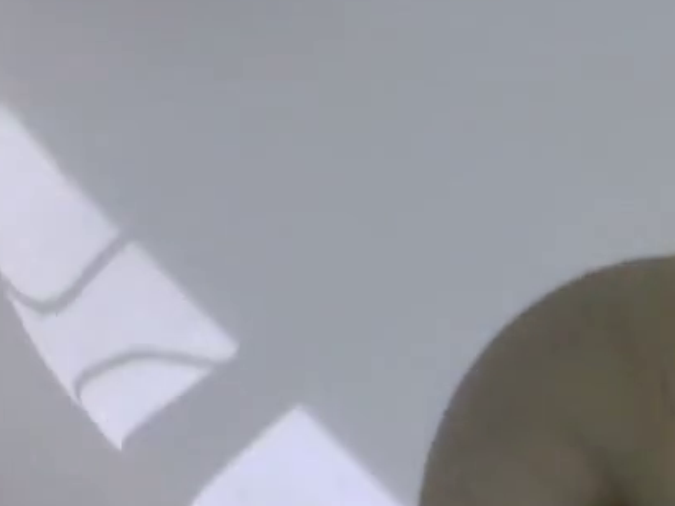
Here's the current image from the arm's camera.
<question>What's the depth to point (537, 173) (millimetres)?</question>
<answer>251</answer>
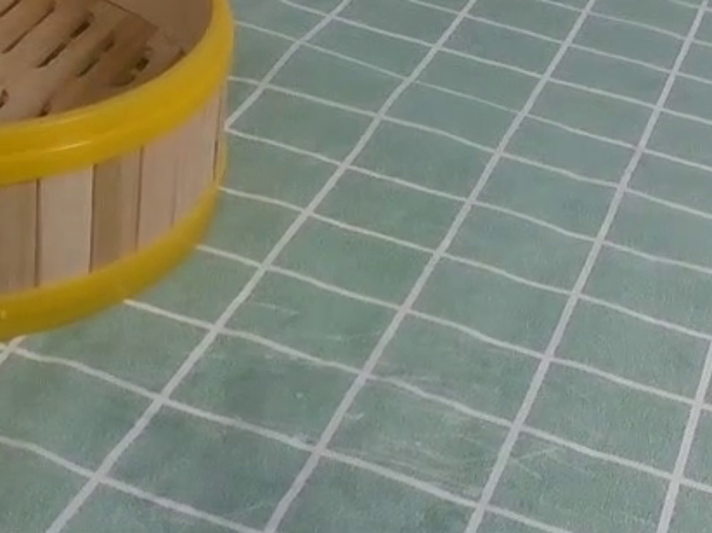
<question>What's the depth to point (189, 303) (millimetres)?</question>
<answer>488</answer>
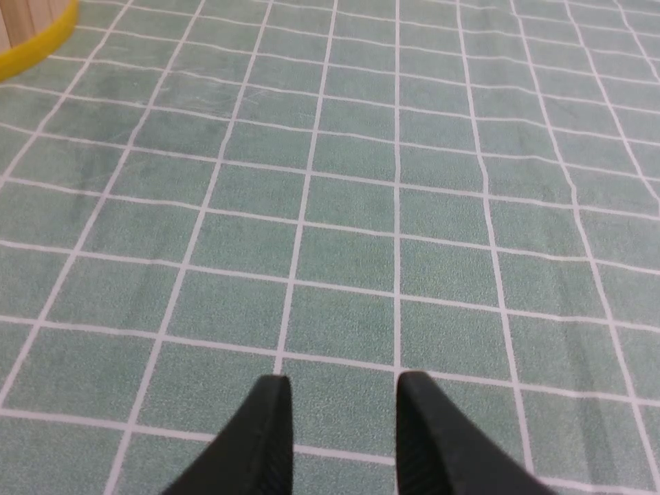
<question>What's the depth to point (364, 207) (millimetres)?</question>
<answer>318</answer>
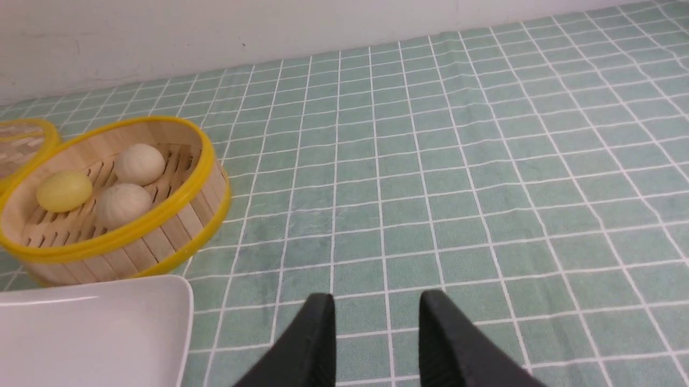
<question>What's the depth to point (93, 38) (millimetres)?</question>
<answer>801</answer>
